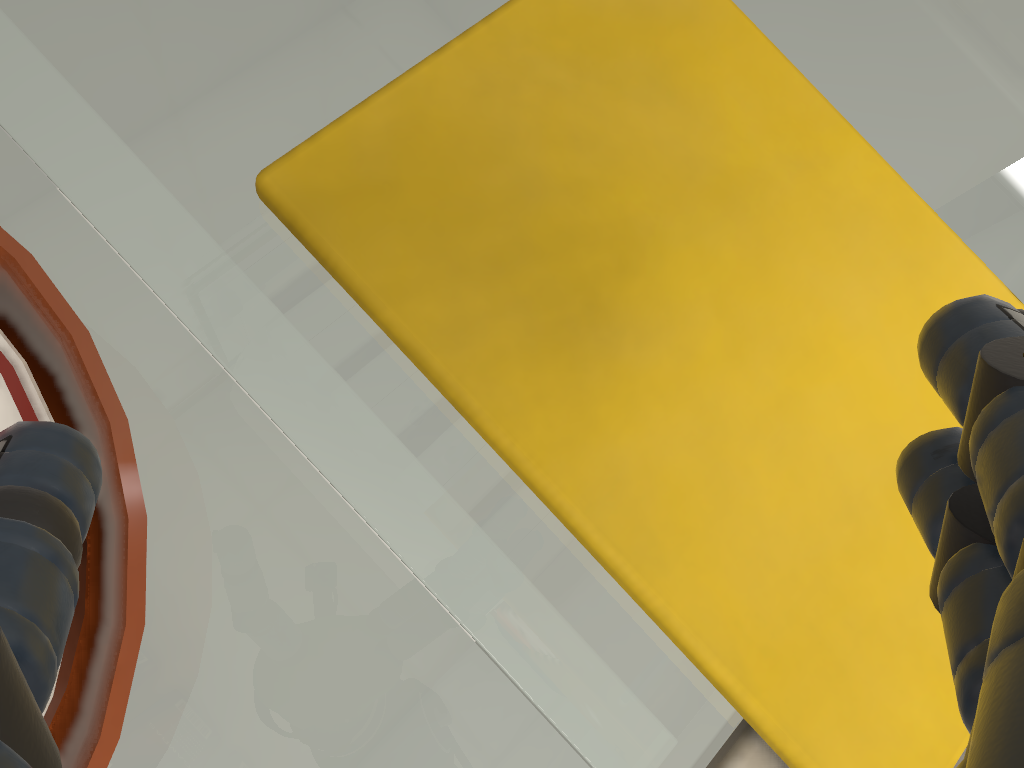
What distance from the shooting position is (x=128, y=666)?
0.189 metres

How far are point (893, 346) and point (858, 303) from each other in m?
0.020

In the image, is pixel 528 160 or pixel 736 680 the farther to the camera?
pixel 528 160

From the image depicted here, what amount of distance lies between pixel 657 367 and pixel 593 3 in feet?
0.473

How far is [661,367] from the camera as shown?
0.863 feet

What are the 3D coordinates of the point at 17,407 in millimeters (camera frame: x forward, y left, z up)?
(189, 121, -6)

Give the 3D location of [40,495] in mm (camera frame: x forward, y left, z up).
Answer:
(107, 66, -16)

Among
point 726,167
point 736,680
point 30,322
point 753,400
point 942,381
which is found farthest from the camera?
point 726,167

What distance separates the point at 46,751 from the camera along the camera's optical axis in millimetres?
83

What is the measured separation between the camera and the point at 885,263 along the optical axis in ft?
0.968

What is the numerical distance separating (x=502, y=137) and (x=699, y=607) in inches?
6.77

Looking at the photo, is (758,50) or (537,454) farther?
(758,50)

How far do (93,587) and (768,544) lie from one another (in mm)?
209

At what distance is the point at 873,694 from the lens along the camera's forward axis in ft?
0.826

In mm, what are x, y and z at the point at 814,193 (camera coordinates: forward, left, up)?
(296, -116, 73)

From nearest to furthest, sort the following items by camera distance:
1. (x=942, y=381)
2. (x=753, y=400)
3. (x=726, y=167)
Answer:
(x=942, y=381), (x=753, y=400), (x=726, y=167)

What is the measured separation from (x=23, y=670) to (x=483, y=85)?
9.39 inches

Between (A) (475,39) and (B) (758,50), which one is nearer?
(A) (475,39)

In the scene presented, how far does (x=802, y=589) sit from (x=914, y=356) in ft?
0.331

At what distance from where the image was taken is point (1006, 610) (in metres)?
0.064

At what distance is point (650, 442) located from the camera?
25.5 centimetres

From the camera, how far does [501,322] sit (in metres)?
0.254

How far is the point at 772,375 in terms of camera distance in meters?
0.272
